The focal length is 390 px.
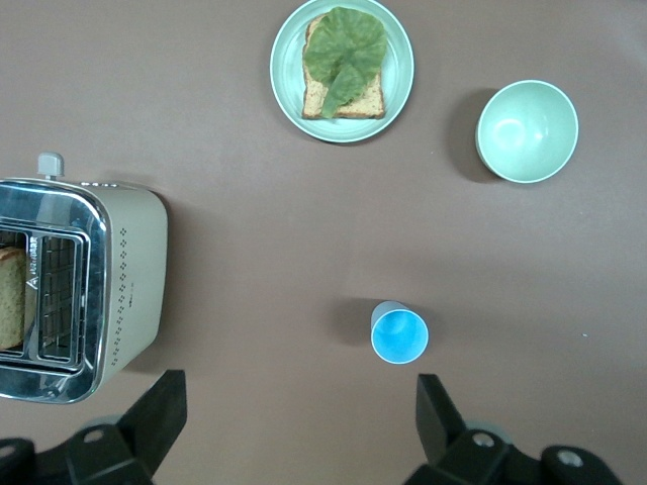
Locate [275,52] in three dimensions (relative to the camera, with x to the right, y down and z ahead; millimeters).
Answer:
(-71, -272, 544)

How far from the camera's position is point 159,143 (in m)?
0.578

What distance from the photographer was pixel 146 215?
0.508 meters

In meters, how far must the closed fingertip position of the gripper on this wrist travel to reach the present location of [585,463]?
0.102

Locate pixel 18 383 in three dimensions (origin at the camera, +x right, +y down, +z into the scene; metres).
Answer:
(-0.347, 0.154, 0.437)

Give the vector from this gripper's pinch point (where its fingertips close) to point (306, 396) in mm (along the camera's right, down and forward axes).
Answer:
(-22, 179, 465)

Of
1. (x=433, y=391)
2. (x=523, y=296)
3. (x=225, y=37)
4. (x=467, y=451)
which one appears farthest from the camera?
(x=523, y=296)

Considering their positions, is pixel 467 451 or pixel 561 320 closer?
pixel 467 451

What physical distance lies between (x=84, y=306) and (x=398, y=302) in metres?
0.421

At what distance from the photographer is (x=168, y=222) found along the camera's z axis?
59.2 centimetres

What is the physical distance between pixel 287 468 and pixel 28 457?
0.628 metres

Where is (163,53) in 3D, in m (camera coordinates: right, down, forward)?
(-0.236, -0.280, 0.561)

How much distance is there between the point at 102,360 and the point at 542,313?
61.7cm

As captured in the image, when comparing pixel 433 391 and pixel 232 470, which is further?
pixel 232 470

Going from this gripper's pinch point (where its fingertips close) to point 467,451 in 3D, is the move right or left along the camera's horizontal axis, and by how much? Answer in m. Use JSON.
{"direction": "right", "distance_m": 0.047}

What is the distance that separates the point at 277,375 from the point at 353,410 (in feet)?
0.446

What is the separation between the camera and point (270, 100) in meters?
0.570

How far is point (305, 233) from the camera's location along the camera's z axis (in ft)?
1.953

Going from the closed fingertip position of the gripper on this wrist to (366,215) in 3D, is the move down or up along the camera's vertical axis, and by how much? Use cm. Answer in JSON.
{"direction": "up", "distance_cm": 10.9}

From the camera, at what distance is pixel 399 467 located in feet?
2.117

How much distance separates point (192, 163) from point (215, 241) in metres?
0.122

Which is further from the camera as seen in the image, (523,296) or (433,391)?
(523,296)

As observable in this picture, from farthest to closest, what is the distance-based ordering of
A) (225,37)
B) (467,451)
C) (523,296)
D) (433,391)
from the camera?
(523,296)
(225,37)
(433,391)
(467,451)

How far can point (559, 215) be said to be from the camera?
0.591 meters

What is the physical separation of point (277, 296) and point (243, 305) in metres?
0.056

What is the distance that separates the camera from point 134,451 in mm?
113

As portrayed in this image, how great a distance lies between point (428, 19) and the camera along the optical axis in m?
0.556
